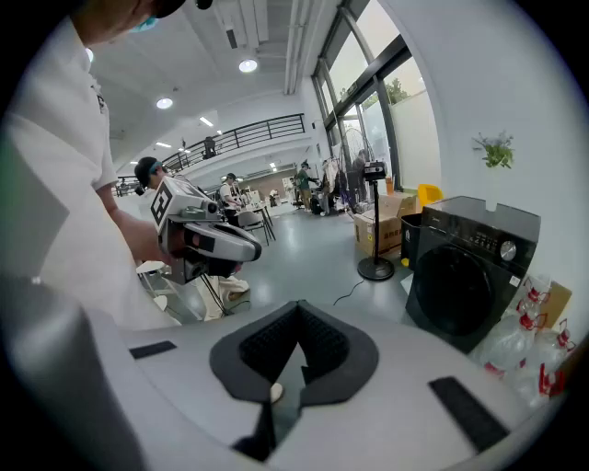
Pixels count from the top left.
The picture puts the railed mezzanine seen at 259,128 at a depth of 4.16 m.
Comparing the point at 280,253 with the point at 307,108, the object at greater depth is the point at 307,108.
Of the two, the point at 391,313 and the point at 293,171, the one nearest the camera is the point at 391,313.
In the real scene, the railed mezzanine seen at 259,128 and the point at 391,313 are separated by 5.86 m, point to point.
